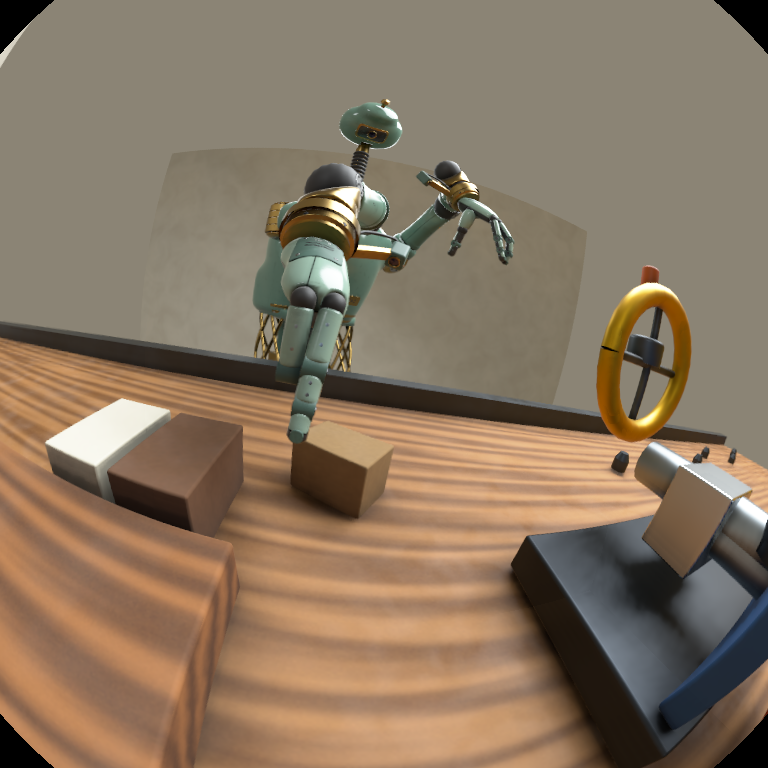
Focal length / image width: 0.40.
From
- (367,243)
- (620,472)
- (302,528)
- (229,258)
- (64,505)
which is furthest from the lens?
(229,258)

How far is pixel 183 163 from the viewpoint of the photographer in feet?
9.36

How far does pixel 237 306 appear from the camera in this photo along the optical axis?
3531mm

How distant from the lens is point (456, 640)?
0.411 feet

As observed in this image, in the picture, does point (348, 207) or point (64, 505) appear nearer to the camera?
point (64, 505)

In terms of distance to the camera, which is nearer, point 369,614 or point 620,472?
point 369,614

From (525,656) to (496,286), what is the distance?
419.0 cm

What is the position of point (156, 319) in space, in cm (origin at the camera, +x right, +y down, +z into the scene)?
(-322.9, -91.5, 342.6)

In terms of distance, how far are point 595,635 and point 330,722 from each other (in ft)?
0.44

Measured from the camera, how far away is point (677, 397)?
0.19 metres

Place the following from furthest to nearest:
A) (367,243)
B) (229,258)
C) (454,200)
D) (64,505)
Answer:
(229,258)
(367,243)
(454,200)
(64,505)

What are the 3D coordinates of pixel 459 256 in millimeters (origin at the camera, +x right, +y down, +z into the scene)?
(974, -1645, 3623)

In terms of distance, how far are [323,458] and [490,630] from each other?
6.68 inches

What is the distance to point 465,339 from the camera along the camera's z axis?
3924 mm

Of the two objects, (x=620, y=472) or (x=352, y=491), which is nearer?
(x=352, y=491)

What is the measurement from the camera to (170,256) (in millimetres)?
3223

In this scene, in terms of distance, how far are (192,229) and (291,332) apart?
174.41 inches

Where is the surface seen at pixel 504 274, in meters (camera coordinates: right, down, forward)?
(1.631, -1.482, 3.730)

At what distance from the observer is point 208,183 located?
118.62 inches

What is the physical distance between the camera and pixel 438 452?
371mm

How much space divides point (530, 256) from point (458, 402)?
13.554ft

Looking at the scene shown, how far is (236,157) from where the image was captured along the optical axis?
2.96m

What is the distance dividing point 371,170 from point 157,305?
11.274 feet
